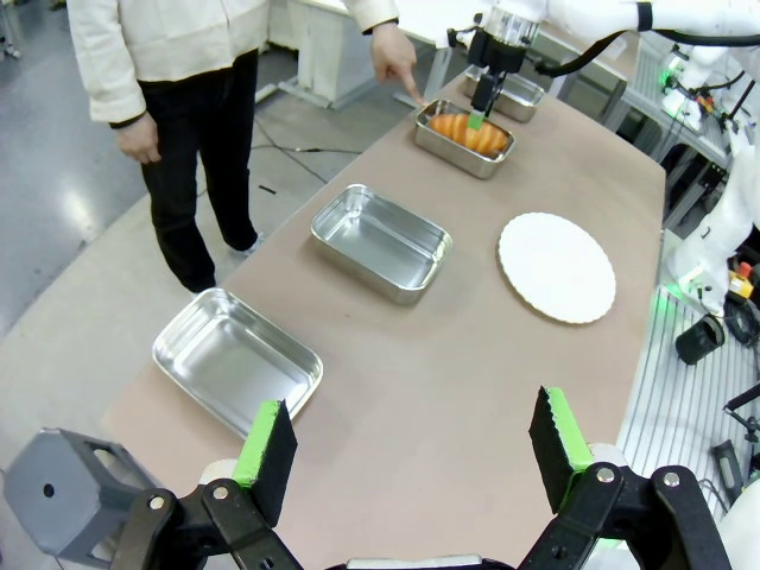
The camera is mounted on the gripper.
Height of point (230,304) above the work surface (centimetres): 3.8
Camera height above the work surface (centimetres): 51.1
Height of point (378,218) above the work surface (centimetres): 2.1
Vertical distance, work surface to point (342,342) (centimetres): 0.0
